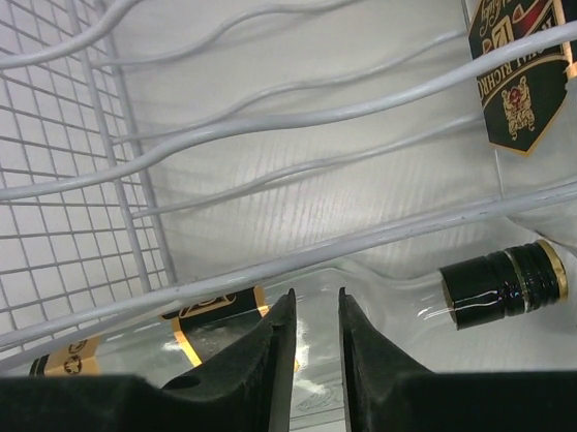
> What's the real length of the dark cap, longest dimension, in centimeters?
5 cm.
